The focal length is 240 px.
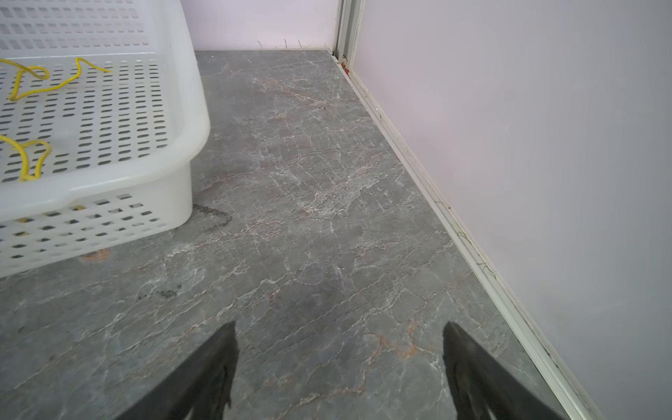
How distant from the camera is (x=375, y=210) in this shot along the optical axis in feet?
0.83

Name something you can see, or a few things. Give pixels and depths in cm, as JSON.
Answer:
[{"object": "side wall", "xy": [545, 145], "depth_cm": 20.8}]

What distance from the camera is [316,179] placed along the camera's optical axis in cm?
26.2

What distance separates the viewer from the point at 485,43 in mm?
236

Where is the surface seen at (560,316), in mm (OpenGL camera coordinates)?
(211, -104, -225)

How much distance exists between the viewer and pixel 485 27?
233 mm

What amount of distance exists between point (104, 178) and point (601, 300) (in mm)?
348

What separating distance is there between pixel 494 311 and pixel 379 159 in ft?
0.62

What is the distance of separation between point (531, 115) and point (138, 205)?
317 millimetres

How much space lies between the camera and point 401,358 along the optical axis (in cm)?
18.2

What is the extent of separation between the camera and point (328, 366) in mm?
171

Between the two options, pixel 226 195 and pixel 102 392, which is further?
pixel 226 195

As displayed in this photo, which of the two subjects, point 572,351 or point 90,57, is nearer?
point 572,351

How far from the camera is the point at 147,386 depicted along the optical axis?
6.3 centimetres

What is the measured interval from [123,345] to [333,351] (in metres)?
0.14

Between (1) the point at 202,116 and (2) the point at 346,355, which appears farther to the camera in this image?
(2) the point at 346,355

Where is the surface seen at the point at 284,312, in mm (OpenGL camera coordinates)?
(-43, -81, -185)

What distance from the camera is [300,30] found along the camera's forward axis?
438mm
